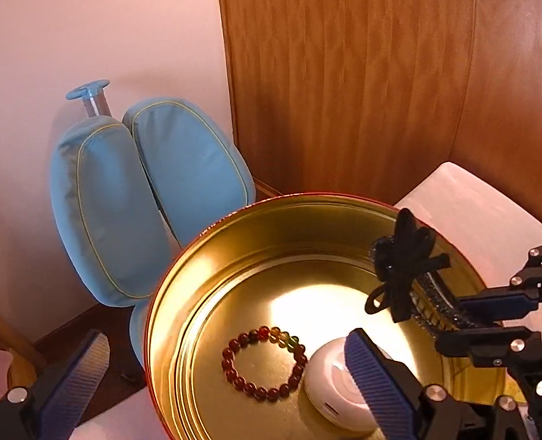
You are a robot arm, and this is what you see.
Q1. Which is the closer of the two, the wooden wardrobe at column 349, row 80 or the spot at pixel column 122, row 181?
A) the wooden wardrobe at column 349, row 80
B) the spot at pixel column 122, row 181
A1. B

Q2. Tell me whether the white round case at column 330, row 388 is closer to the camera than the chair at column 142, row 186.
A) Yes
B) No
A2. A

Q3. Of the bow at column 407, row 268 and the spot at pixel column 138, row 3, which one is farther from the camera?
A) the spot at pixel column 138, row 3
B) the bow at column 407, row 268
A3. A

